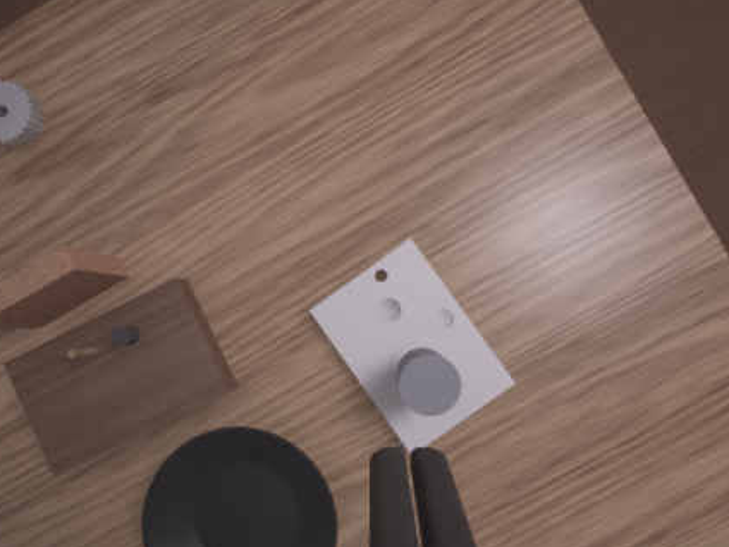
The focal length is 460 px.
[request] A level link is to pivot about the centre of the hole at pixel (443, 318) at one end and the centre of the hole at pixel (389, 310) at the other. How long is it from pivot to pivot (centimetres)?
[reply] 4 cm
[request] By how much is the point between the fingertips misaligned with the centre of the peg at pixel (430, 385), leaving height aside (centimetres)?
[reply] 3 cm
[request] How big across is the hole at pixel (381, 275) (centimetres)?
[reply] 1 cm
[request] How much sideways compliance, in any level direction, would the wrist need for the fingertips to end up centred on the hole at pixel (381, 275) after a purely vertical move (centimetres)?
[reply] 6 cm
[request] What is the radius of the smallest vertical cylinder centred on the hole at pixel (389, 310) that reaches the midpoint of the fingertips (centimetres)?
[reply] 3 cm
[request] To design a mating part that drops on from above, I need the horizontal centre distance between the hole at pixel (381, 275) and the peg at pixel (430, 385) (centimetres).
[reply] 9 cm
